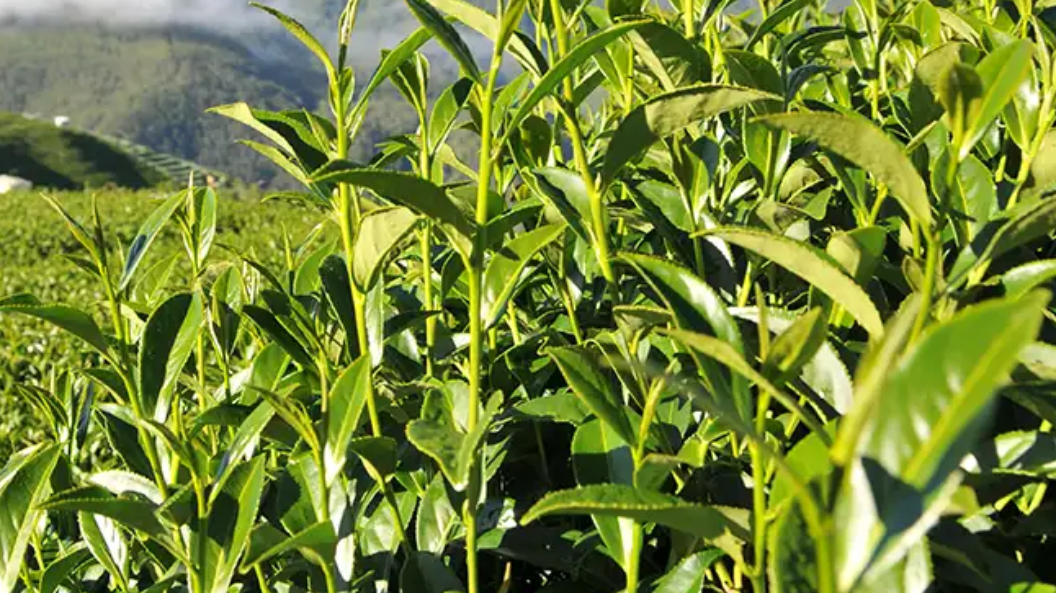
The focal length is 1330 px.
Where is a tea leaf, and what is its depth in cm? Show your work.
Location: (628, 507)
Edges: (536, 500), (721, 517)
Span in the image = sqrt((721 - 536)**2 + (517 - 500)**2) = 186 px
Real span ~ 5.4 cm
Distance from the camera = focal length * real span / span in the image = 1330 * 5.4 / 186 = 38.6 cm
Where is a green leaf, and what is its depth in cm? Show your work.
Location: (929, 428)
Edges: (837, 582), (1032, 291)
Span in the image = sqrt((1032 - 837)**2 + (582 - 291)**2) = 350 px
Real span ~ 7.8 cm
Distance from the camera = focal length * real span / span in the image = 1330 * 7.8 / 350 = 29.6 cm
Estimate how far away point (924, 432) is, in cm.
29.9
